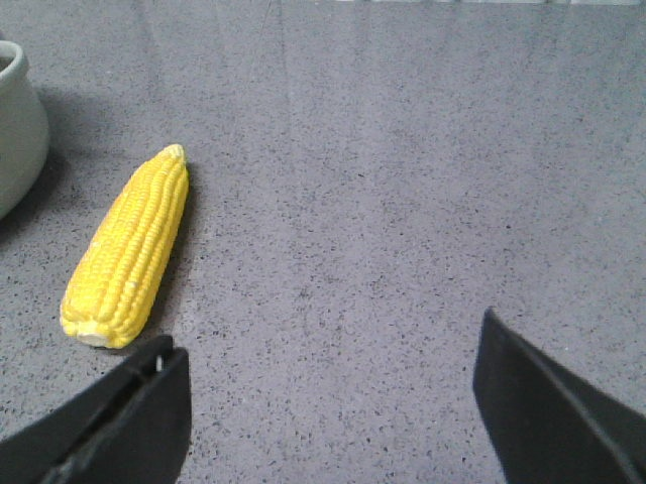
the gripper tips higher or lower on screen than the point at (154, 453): Higher.
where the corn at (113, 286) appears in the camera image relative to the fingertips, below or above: Above.
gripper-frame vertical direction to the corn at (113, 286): Down.
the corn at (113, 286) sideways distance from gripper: Left 13 centimetres.
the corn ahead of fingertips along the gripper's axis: 17 centimetres.
